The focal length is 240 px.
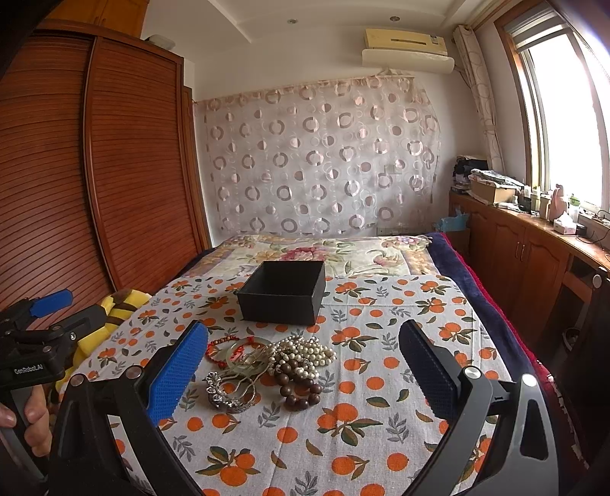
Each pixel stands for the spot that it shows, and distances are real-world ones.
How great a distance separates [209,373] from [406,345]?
0.253 meters

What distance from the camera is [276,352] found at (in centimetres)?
29.1

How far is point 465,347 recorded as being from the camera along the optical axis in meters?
0.259

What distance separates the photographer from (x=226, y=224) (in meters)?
2.375

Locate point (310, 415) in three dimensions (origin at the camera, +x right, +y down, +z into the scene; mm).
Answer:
(7, 171, 213)

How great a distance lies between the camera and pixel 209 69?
175.2 cm

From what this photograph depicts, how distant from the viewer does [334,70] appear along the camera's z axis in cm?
164.3

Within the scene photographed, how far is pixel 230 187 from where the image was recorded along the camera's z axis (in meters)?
2.216

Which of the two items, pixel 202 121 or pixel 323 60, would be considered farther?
pixel 202 121

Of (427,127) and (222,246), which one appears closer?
(222,246)

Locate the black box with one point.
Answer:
[282, 292]

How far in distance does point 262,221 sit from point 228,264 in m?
1.164

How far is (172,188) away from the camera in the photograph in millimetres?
1154

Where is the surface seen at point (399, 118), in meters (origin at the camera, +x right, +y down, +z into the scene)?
(0.857, -1.242, 1.710)

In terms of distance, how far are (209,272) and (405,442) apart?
3.591 ft

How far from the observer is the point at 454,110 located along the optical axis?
156.1cm

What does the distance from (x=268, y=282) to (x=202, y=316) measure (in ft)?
0.492

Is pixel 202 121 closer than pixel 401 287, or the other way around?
pixel 401 287
